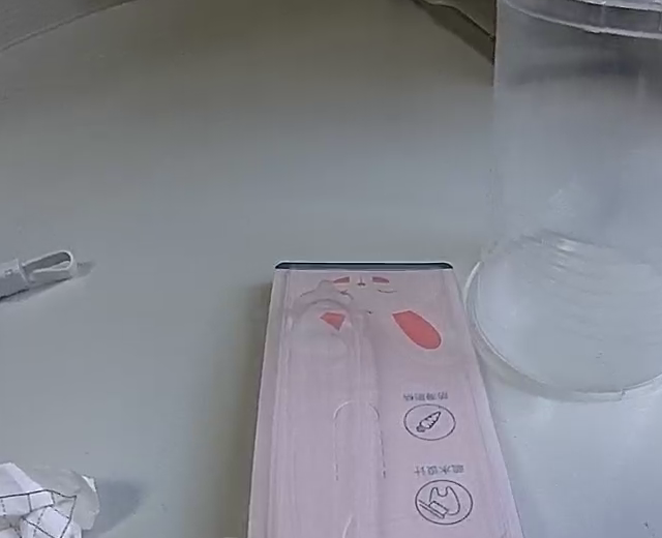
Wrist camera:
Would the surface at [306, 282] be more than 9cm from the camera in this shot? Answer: yes
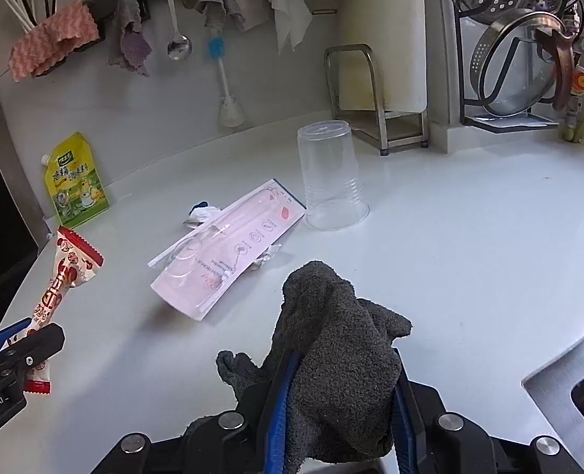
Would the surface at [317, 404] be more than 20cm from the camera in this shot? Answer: no
